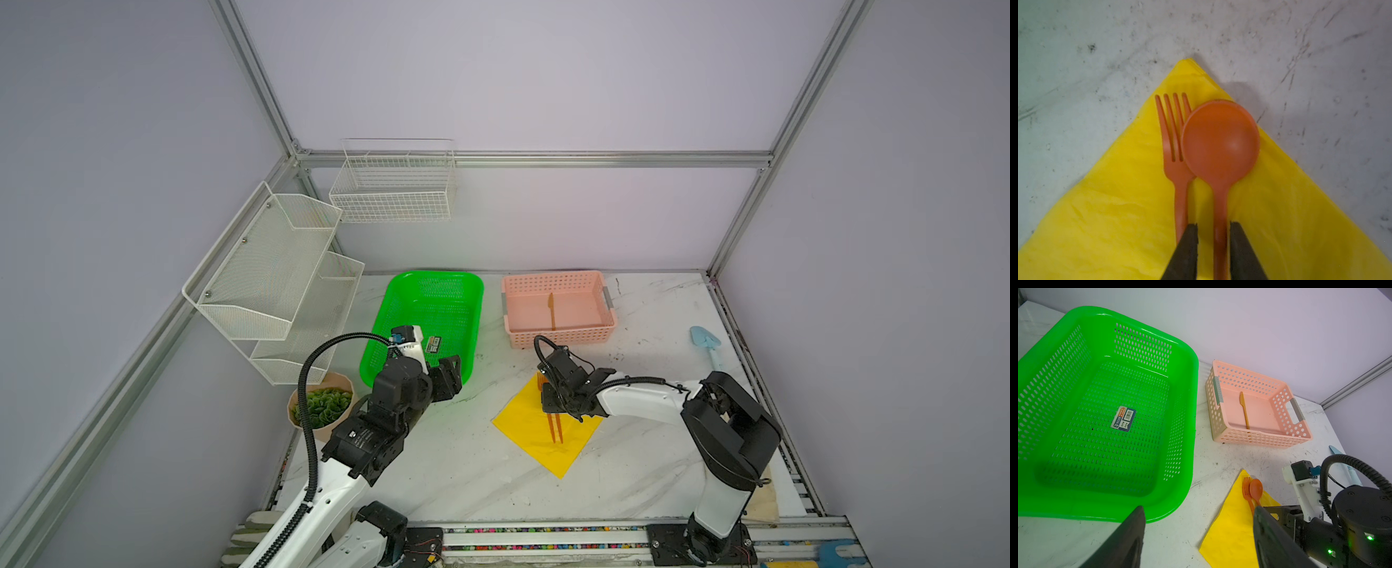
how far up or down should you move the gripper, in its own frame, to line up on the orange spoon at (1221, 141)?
0.042 m up.

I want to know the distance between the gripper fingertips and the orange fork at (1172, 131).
About 0.055 m.

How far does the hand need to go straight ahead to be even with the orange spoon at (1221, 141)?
About 0.017 m.

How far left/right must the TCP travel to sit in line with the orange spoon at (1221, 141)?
0.006 m right.

